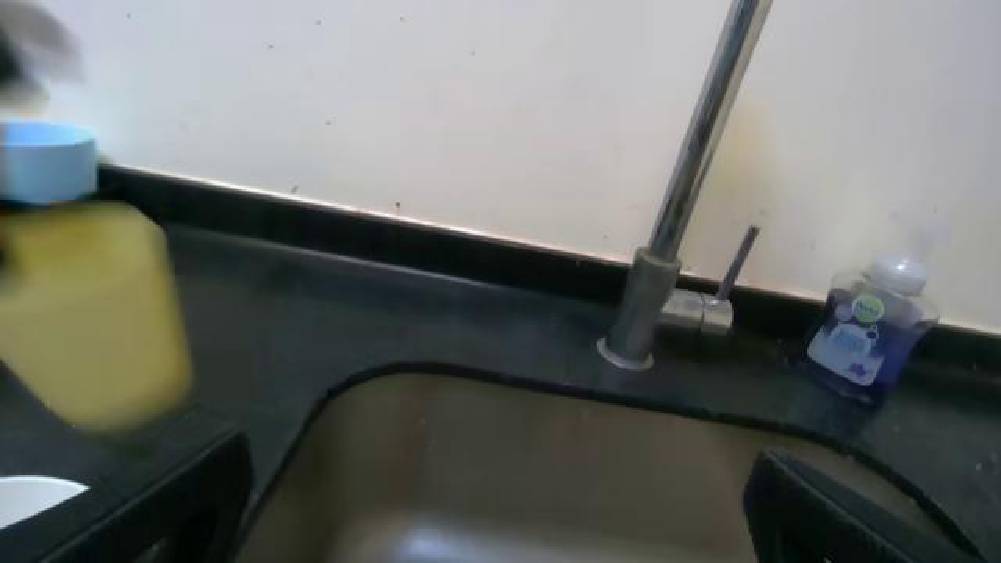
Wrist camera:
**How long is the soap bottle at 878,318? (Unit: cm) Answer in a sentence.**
Taking its longest dimension, the soap bottle at 878,318 measures about 13.4 cm.

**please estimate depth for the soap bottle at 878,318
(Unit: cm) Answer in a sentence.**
The depth at the soap bottle at 878,318 is 43.4 cm.

